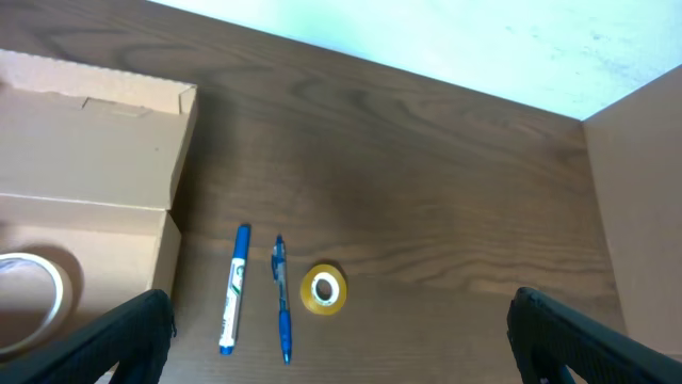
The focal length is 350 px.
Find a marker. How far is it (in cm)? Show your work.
Pixel: (236, 283)
Edges: (225, 355), (245, 224)
Size in the image = sqrt((245 - 225)^2 + (355 - 224)^2) = 133 px
Physical size: about 14.5 cm
Distance = focal length * physical size / size in the image = 350 * 14.5 / 133 = 38.2 cm
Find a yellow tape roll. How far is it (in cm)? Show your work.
Pixel: (323, 304)
Edges: (323, 265), (323, 314)
Size in the image = 314 - 265 = 49 px
Physical size: about 5.7 cm
Distance = focal length * physical size / size in the image = 350 * 5.7 / 49 = 40.7 cm
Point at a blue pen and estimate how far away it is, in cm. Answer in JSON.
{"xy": [278, 252], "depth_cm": 42.4}
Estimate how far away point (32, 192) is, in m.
0.293
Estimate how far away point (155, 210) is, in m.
0.315
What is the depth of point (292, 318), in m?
0.404
